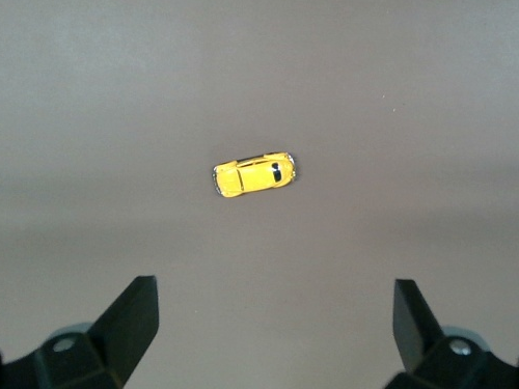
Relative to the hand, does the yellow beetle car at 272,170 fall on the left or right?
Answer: Left
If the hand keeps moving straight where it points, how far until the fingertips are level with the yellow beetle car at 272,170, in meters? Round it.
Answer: 0.37 meters
